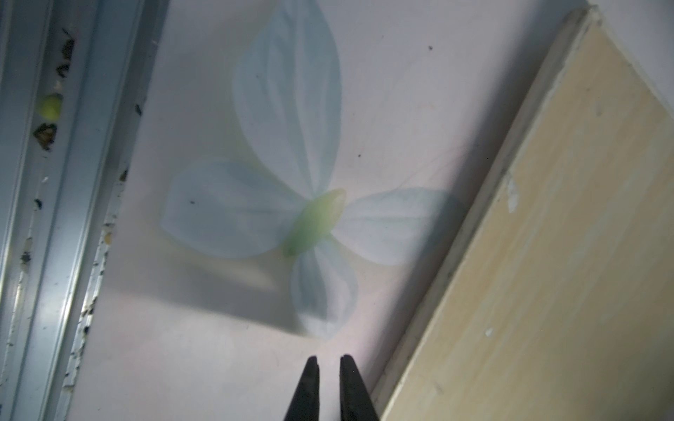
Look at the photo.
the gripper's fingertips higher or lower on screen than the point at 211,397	higher
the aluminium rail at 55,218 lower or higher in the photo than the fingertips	higher
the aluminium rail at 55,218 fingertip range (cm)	10.7
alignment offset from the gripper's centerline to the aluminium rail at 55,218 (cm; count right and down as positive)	(-9.1, -5.5)
